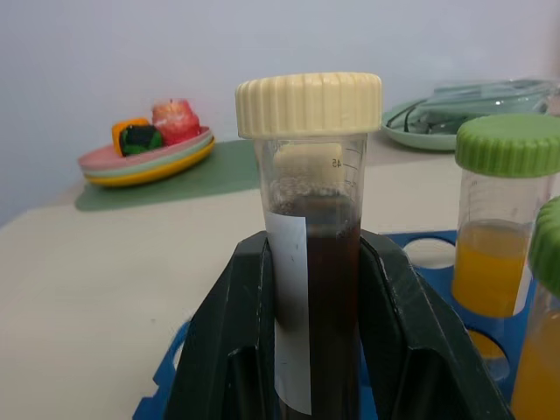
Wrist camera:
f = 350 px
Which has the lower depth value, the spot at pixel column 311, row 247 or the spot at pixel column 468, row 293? The spot at pixel column 311, row 247.
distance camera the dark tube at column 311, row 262 0.078 meters.
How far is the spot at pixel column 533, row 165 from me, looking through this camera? 0.106 meters.
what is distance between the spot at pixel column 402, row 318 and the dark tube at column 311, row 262 0.023 meters.
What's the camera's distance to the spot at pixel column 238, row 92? 0.077 meters.
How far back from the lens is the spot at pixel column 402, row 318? 0.061 meters.
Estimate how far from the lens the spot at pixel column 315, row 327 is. 0.082 meters.
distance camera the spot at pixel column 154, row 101 0.568 meters.
